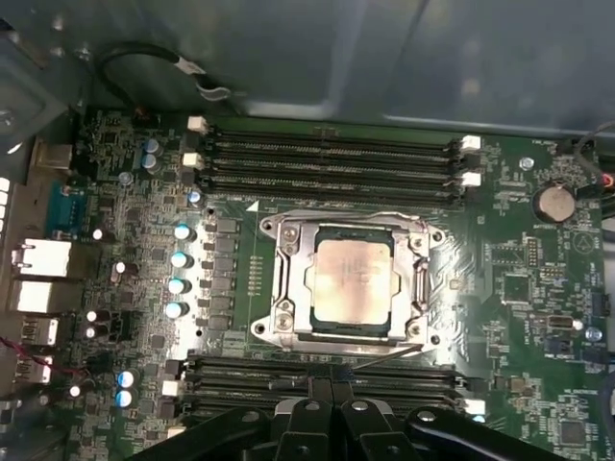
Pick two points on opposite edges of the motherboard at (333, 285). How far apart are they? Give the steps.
Actual span ≈ 29.0 cm
Edge pixels: (84, 285), (602, 285)
Span in pixels = 602 − 84 = 518 px
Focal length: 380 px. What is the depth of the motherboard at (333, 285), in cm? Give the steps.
Depth = focal length × actual span ÷ span in pixels = 380 × 29.0 ÷ 518 = 21.3 cm
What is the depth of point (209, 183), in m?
0.208
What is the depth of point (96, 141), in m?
0.219
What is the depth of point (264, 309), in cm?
20.7
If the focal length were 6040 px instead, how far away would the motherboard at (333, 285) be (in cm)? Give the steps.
Depth = focal length × actual span ÷ span in pixels = 6040 × 29.0 ÷ 518 = 338.1 cm
